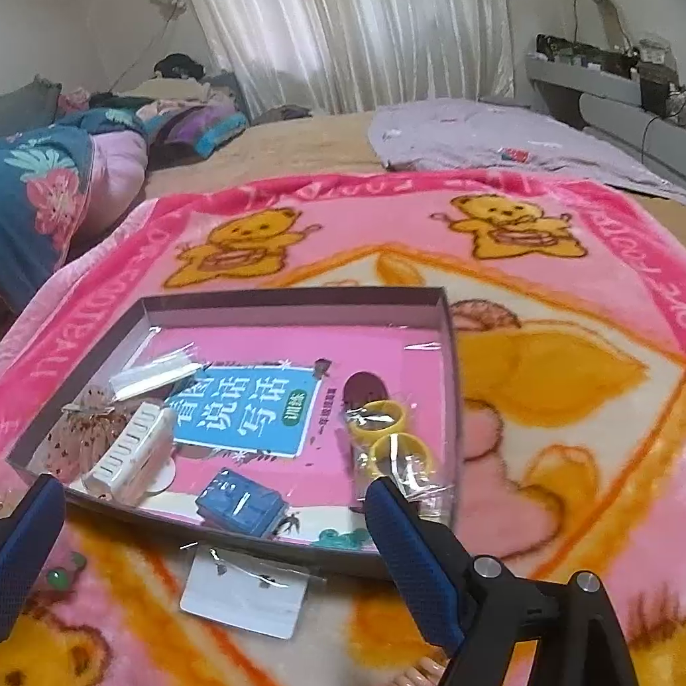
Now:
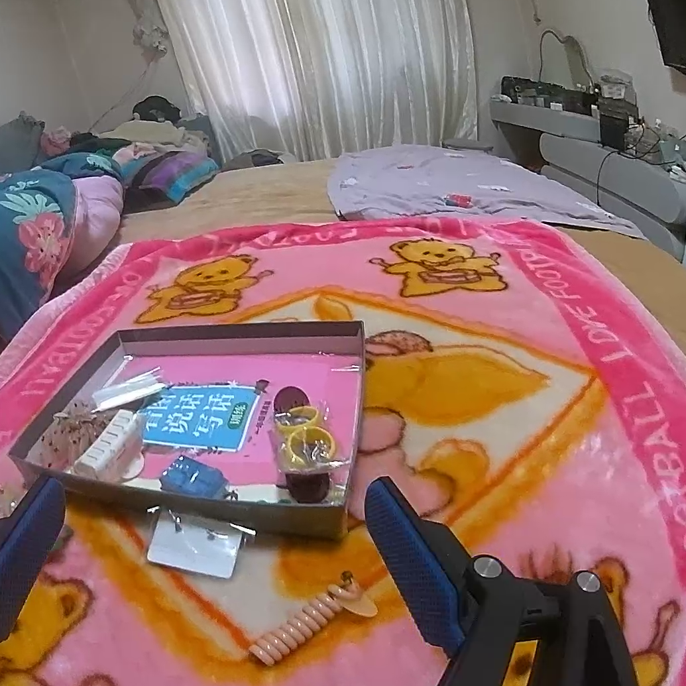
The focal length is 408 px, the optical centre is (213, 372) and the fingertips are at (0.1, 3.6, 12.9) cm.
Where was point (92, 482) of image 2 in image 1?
[108, 504]
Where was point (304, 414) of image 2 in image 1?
[385, 411]
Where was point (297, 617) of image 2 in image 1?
out of view
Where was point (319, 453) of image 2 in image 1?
[413, 473]
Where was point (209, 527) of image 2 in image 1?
[262, 571]
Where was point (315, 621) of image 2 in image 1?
out of view
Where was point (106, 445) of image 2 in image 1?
[125, 453]
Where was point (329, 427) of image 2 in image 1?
[418, 431]
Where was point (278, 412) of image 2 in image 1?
[349, 407]
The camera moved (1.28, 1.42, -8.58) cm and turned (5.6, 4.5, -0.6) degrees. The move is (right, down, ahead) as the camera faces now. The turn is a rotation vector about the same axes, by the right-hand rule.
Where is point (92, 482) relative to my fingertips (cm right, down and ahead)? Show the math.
Same point in image 1: (108, 504)
Lens distortion: small
With the camera's turn undone = (108, 504) rotated by (-5.6, -4.5, 0.6) degrees = (67, 552)
Shift in y = 552 - 482 = 70 px
Pixels from centre = 552 - 372 = 180 px
Depth = (focal length * move down - pixels from centre * move ahead) / shift = (408 * 1.42 - 180 * (-8.58)) / 70 = (579.36 - (-1544.4)) / 70 = 2123.76 / 70 = 30.3 cm
Right of the camera ≈ -9.6 cm
Down from the camera ≈ 8.7 cm
From the fingertips = (right, down, depth) - fingertips = (-9.6, 8.7, 30.3) - (0.1, 3.6, 12.9) = (-9.7, 5.1, 17.4) cm
If I closed now, would that point be between the fingertips? no
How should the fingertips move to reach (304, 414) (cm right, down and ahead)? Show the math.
Same point in image 1: (385, 411)
Lens distortion: too large to triangulate
Depth by eye ≈ 32.4 cm
Right of the camera ≈ 7.4 cm
Down from the camera ≈ 3.4 cm
From the fingertips = (right, down, depth) - fingertips = (7.4, 3.4, 32.4) - (0.1, 3.6, 12.9) = (7.3, -0.2, 19.5) cm
If I closed now, would that point be between the fingertips? no
